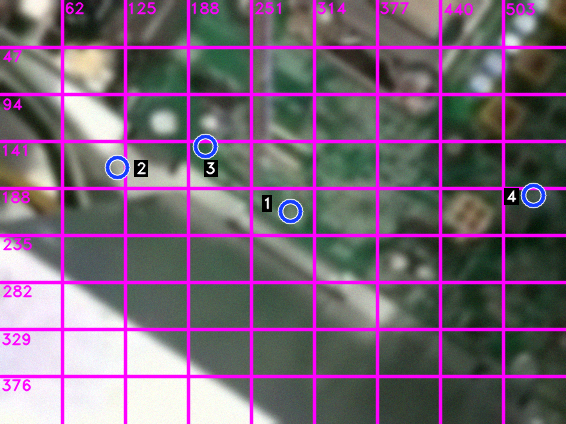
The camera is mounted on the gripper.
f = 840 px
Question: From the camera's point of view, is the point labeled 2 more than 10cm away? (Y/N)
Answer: Y

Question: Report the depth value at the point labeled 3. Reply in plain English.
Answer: Roughly 25.4cm from the viewpoint.

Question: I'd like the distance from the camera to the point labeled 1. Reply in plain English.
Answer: It's roughly 25.4cm from the lens.

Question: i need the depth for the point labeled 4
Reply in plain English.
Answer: The camera is 24.7cm from the point labeled 4.

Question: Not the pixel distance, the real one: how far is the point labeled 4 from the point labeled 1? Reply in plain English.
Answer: Roughly 7.3cm in a straight line.

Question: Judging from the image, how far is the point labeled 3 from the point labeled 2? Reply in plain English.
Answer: My estimate is 3.1cm.

